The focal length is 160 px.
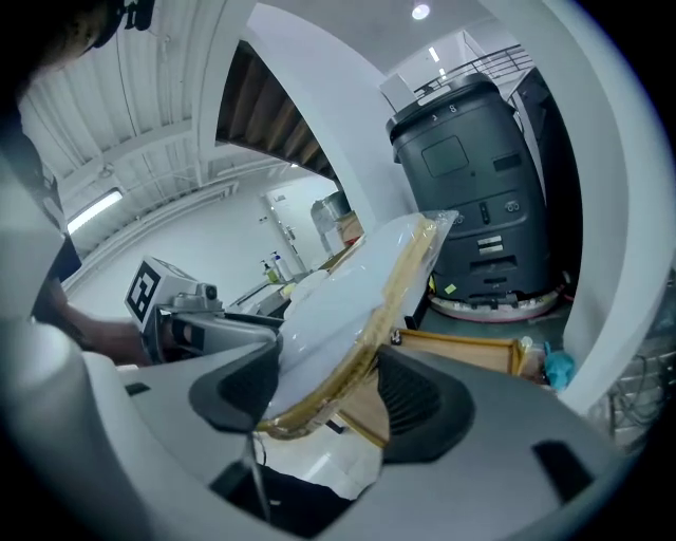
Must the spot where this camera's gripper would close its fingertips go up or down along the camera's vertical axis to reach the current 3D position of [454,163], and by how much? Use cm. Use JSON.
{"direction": "up", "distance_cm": 44.9}

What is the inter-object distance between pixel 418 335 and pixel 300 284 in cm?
37.2

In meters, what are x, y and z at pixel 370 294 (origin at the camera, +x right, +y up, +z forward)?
(0.024, -0.015, 0.095)

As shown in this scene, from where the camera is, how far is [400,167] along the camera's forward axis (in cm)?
92.3

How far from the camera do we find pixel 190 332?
0.102 meters

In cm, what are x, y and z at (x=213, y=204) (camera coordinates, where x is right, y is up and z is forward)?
(-221.7, 124.7, 250.3)

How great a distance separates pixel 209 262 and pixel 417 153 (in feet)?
10.388

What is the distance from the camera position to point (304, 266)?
11.364 feet

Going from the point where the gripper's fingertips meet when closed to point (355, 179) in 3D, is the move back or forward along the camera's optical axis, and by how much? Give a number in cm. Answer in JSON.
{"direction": "forward", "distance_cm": 52.7}

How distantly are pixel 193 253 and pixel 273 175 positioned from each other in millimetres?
2300

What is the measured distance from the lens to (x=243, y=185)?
111.07 inches

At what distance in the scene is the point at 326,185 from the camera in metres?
3.893

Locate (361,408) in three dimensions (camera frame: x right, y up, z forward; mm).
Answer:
(70, -318, 298)

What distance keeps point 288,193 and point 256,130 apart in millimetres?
1882

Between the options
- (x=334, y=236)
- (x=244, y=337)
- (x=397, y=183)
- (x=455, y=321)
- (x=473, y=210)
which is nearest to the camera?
(x=244, y=337)

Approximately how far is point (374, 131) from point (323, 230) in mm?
1364

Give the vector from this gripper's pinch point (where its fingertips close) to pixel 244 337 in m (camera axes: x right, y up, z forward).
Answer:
(-0.059, 0.001, 0.002)

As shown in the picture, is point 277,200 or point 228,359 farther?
point 277,200

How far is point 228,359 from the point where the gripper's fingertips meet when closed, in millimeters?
62

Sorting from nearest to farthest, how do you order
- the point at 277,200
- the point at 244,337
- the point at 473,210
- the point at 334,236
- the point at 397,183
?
the point at 244,337
the point at 473,210
the point at 397,183
the point at 334,236
the point at 277,200

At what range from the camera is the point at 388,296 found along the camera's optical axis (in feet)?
0.308

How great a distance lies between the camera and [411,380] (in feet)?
0.189

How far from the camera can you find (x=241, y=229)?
2789mm

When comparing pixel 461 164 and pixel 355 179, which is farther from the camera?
pixel 355 179

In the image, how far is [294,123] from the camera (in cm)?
149.7

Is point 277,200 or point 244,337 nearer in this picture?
point 244,337

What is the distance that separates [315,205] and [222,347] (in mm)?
2105
